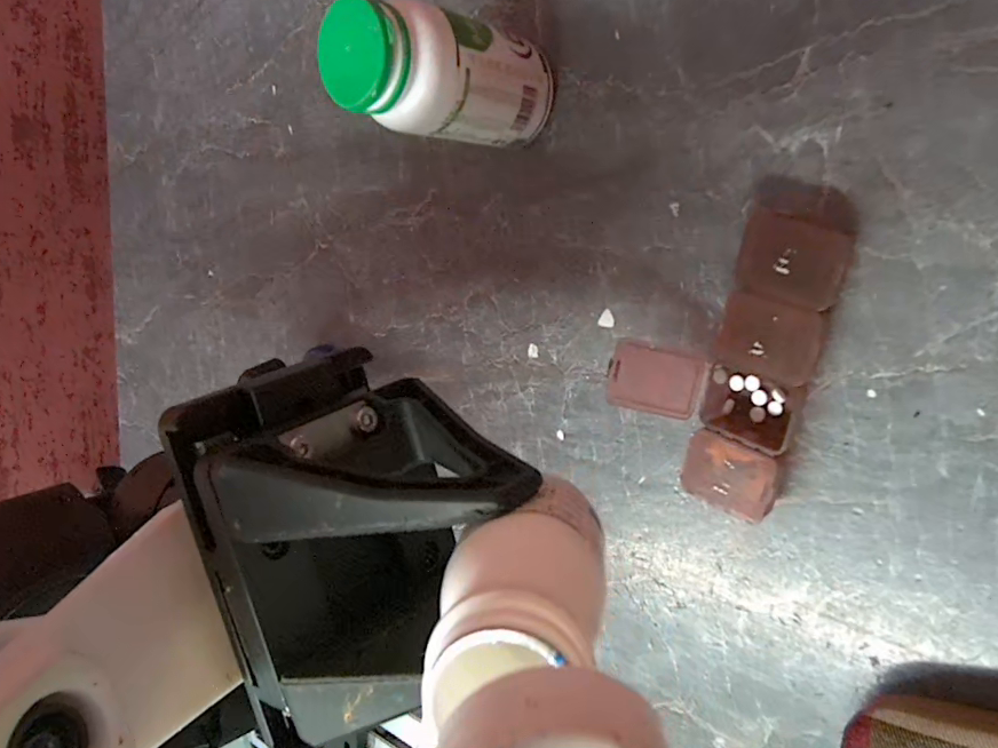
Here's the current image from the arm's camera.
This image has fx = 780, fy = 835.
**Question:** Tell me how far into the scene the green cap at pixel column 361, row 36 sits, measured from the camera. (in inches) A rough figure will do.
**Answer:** 12 in or so.

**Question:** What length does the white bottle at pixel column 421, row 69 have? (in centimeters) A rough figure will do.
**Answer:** My estimate is 11 cm.

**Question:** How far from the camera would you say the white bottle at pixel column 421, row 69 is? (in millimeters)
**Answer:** The camera is 310 mm from the white bottle at pixel column 421, row 69.

